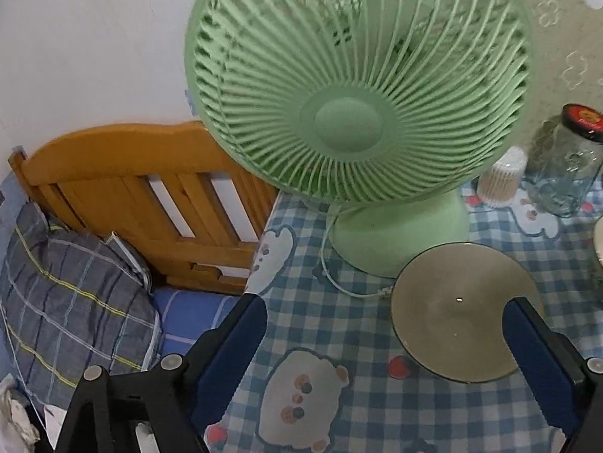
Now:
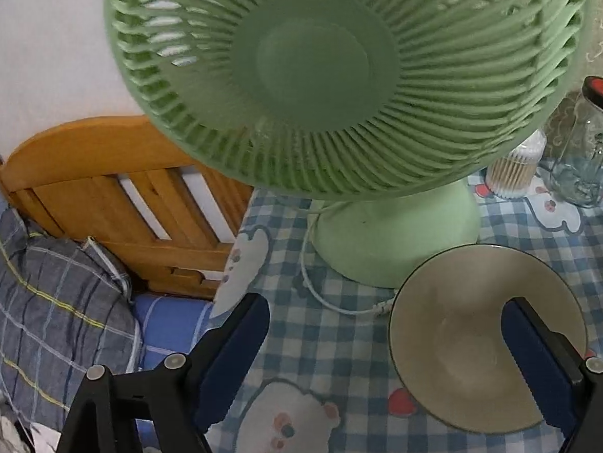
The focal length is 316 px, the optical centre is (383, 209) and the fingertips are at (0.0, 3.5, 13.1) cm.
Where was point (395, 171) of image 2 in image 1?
[396, 187]
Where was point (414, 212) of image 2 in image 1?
[413, 217]
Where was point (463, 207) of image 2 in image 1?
[455, 214]
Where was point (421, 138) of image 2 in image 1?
[414, 167]
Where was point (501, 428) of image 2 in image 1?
[480, 390]
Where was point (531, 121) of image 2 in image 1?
[495, 152]
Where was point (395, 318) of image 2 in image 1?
[394, 302]
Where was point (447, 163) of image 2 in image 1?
[432, 183]
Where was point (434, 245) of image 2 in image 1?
[428, 244]
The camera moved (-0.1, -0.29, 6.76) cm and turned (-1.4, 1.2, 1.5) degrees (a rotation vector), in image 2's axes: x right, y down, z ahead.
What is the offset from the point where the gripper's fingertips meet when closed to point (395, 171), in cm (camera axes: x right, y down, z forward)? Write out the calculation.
Same point in image 1: (396, 187)
Lens distortion: small
Corrected for the turn = (396, 187) rotated by (1.4, -1.2, -1.5) degrees = (389, 179)
Disparity in y = 179 − 171 = 8 px, too small to triangulate
Depth ≈ 13.1 cm
Right of the camera = (x − centre x) × depth / focal length = (395 − 383) × 13.1 / 316 = 0.5 cm
Down from the camera = (y − centre y) × depth / focal length = (171 − 209) × 13.1 / 316 = -1.6 cm
From the fingertips = (right, down, depth) − fingertips = (0.5, -1.6, 13.1) − (0.0, 3.5, 13.1) = (0.5, -5.1, 0.0) cm
Between the fingers? no
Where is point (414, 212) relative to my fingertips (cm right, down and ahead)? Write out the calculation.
Same point in image 1: (413, 217)
Lens distortion: small
Corrected for the turn = (413, 217) rotated by (1.4, -1.2, -1.5) degrees = (406, 209)
Disparity in x = 406 − 414 = -8 px, too small to triangulate
Depth ≈ 29.6 cm
Right of the camera = (x − centre x) × depth / focal length = (414 − 383) × 29.6 / 316 = 2.9 cm
Down from the camera = (y − centre y) × depth / focal length = (212 − 209) × 29.6 / 316 = 0.3 cm
From the fingertips = (right, down, depth) − fingertips = (2.9, 0.3, 29.6) − (0.0, 3.5, 13.1) = (2.9, -3.2, 16.5) cm
Between the fingers? no
